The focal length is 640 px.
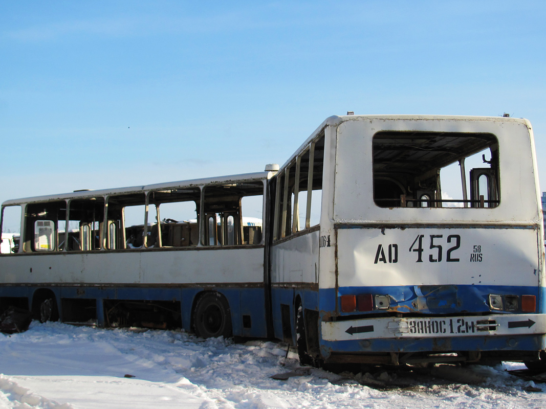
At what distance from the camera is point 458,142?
738 cm

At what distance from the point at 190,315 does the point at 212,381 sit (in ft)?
15.2

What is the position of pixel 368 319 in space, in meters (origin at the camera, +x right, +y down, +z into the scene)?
(0.94, 1.13, 6.29)

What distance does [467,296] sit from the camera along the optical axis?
6530 mm

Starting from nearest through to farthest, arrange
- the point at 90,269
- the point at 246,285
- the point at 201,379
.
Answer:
the point at 201,379
the point at 246,285
the point at 90,269

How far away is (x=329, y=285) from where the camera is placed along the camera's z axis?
639 cm

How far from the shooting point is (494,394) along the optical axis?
20.4 feet

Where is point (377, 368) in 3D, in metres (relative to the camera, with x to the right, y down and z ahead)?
(1.28, 2.01, 7.85)

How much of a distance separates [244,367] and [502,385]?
3190mm

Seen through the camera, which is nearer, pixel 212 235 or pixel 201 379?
pixel 201 379

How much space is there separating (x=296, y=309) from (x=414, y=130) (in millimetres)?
2844

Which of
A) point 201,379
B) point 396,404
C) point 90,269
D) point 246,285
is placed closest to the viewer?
point 396,404

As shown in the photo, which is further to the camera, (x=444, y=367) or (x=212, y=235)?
(x=212, y=235)

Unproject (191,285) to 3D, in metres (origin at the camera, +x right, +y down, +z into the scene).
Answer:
(-1.51, 1.50, 11.90)

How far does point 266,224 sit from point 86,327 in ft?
17.3

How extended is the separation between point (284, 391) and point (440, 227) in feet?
7.58

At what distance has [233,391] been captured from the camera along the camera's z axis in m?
6.41

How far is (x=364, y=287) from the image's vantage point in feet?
20.9

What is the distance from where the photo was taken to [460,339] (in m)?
6.41

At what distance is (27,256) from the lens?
15.2 meters

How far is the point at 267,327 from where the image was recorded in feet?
34.2

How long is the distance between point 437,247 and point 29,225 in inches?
454

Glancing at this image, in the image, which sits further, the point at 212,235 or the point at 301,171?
the point at 212,235
